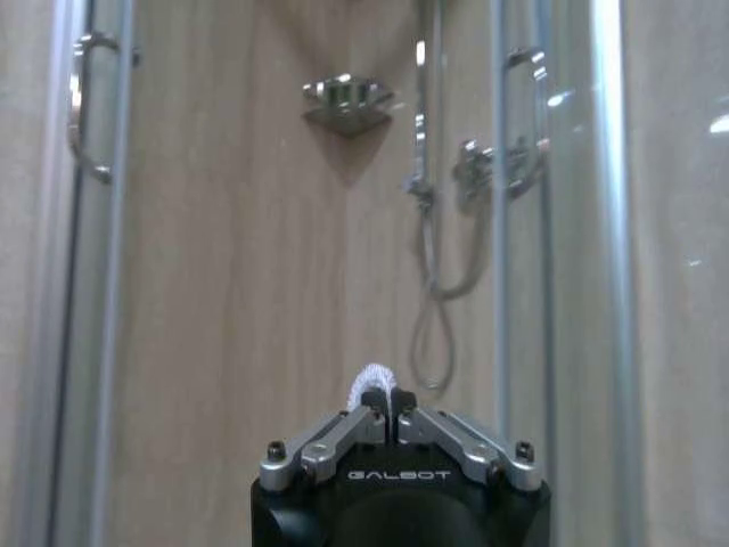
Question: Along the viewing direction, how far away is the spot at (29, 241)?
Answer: 0.83 m

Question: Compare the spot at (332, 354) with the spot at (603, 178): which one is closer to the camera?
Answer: the spot at (603, 178)

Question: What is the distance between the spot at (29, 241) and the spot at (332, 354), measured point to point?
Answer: 0.85 m

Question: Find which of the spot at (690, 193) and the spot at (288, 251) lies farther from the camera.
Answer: the spot at (288, 251)

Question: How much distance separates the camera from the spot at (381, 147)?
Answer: 1.33 m

